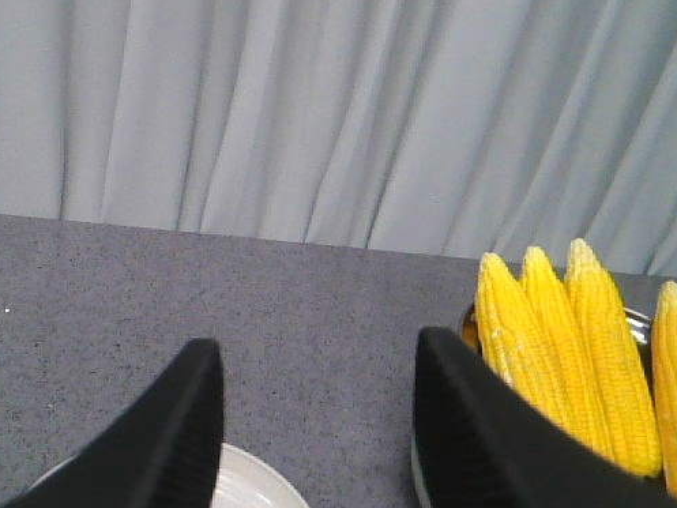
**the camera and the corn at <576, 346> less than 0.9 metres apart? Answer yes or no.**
yes

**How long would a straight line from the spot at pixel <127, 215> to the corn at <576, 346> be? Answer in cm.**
~50.5 centimetres

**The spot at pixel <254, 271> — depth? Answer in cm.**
~75.4 centimetres

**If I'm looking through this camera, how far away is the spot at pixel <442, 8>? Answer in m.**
~0.741 metres

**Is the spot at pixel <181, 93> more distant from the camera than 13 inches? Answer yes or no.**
yes

